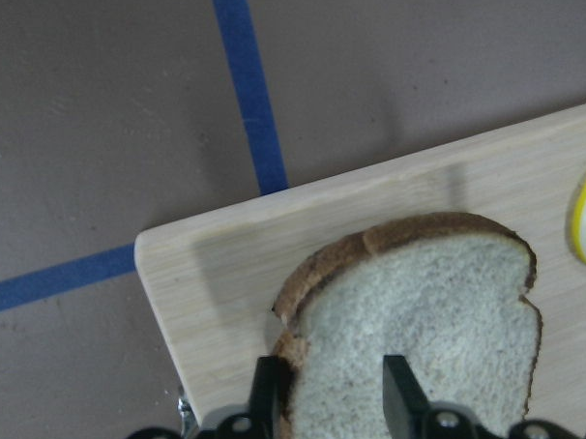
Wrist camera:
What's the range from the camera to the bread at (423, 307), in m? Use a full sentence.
The camera is separated from the bread at (423, 307) by 0.152 m.
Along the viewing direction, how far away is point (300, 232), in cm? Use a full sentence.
From the viewpoint of this photo, point (300, 232) is 14.4 cm away.
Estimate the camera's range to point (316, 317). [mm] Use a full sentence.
The estimated depth of point (316, 317) from the camera is 142 mm.
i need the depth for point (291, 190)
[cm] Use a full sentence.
Point (291, 190) sits 15.2 cm from the camera.
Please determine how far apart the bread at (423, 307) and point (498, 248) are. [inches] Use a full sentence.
A straight line from the bread at (423, 307) to point (498, 248) would be 1.3 in long.
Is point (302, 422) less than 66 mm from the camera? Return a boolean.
False
